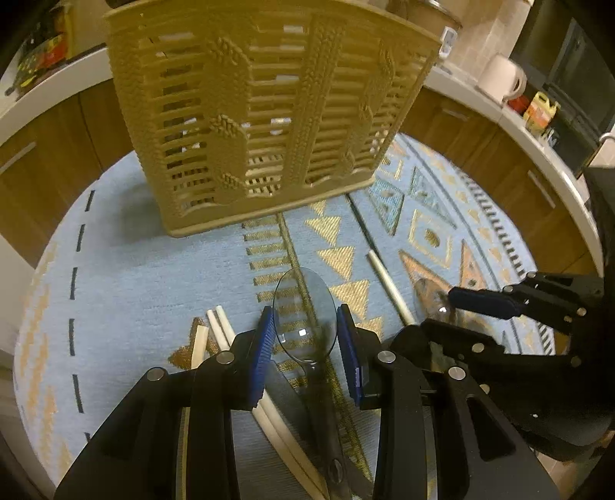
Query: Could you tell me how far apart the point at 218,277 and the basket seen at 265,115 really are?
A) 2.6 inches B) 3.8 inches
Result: B) 3.8 inches
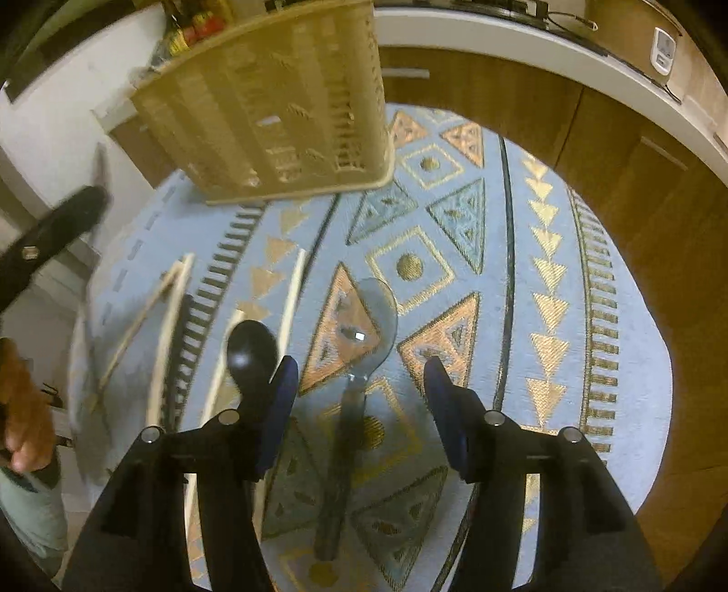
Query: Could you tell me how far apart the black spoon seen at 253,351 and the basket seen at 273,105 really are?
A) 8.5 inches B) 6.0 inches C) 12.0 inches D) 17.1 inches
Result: B) 6.0 inches
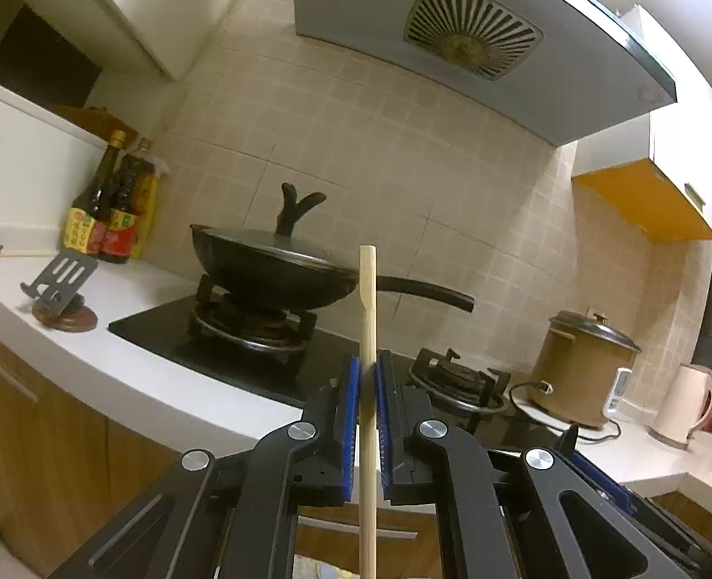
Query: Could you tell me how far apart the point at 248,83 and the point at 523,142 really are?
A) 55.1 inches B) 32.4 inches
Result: B) 32.4 inches
